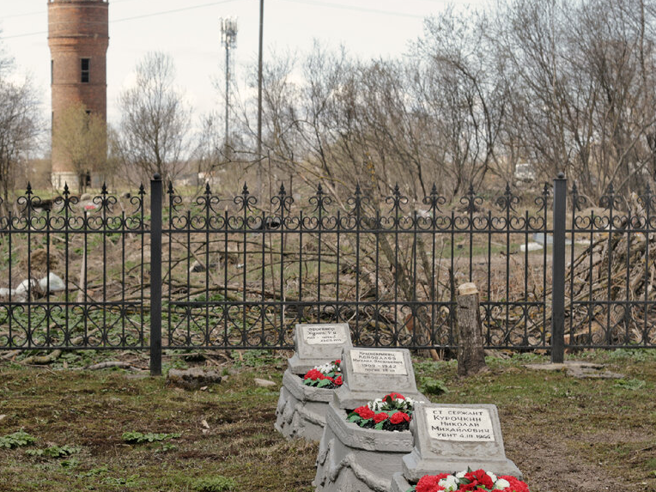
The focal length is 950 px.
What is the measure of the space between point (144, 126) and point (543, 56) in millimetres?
19962

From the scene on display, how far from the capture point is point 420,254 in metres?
12.1

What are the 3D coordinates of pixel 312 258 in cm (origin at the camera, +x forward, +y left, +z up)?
(1225, 21, -17)

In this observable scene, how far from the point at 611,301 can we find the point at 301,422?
4551 mm

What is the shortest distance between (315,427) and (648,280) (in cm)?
635

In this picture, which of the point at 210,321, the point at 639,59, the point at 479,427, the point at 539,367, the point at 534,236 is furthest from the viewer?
the point at 639,59

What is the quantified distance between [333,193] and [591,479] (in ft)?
21.7

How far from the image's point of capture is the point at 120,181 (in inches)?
1781

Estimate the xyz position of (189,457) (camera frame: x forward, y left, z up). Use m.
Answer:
(7.40, 1.09, -1.67)

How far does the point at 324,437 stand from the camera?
6548 mm

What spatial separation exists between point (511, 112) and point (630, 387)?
1742cm

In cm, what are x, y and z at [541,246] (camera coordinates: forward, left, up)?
(2114, -467, -1)

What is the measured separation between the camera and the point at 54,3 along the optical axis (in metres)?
47.3

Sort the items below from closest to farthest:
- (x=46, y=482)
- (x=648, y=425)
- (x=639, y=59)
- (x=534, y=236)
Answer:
(x=46, y=482)
(x=648, y=425)
(x=534, y=236)
(x=639, y=59)

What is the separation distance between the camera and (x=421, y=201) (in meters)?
20.8

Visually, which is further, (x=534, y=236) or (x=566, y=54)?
(x=566, y=54)

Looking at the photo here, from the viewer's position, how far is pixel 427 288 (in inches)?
510

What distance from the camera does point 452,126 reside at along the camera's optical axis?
25544 mm

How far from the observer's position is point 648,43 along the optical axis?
26.8m

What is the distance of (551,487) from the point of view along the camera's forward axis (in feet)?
20.9

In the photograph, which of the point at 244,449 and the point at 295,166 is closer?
the point at 244,449

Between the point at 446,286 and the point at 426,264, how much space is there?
0.92 m

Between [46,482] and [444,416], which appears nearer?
[444,416]
